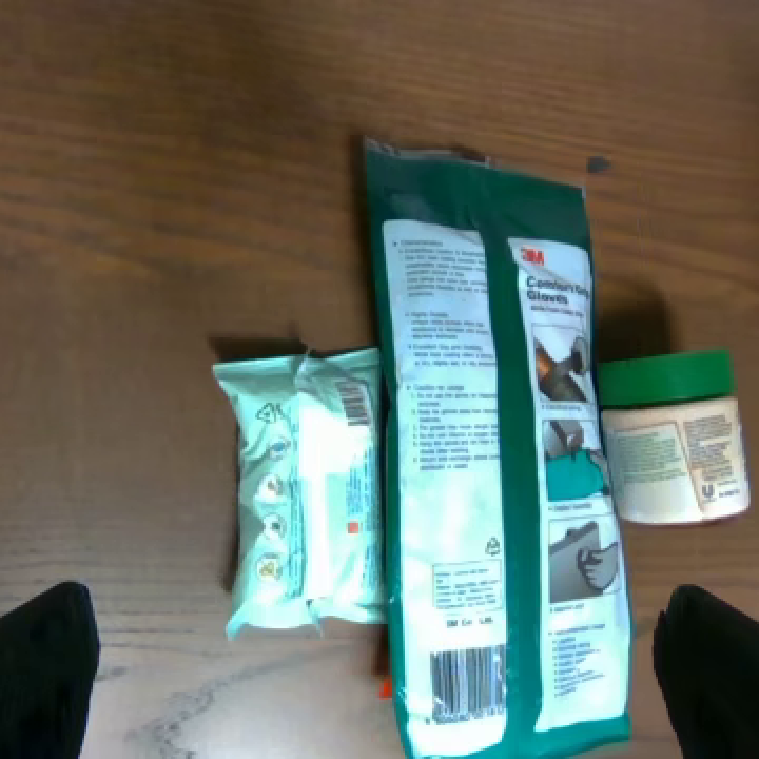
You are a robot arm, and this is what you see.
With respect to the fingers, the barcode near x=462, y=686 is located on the right.
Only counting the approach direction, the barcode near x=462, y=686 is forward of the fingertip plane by 5.3 inches.
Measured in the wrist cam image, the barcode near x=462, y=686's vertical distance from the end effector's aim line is 6.9 inches down.
